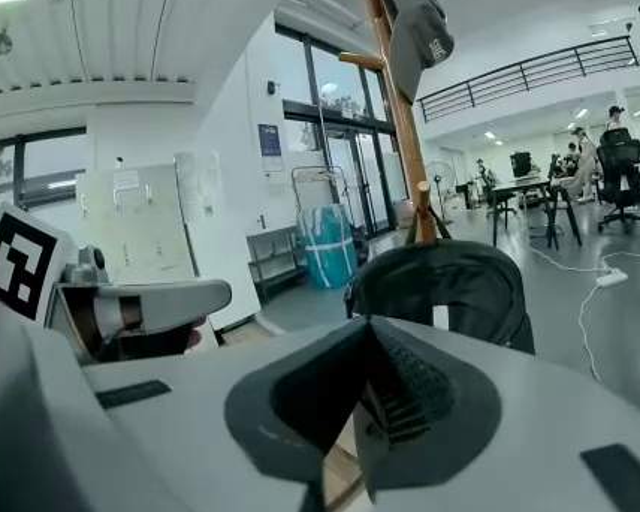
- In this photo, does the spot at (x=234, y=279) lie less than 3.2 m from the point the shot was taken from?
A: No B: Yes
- B
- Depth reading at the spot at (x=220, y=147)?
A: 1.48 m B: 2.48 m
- B
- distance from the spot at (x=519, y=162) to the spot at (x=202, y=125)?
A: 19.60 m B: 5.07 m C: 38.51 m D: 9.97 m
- B
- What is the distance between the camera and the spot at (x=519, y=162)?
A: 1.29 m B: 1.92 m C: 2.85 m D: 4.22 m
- C
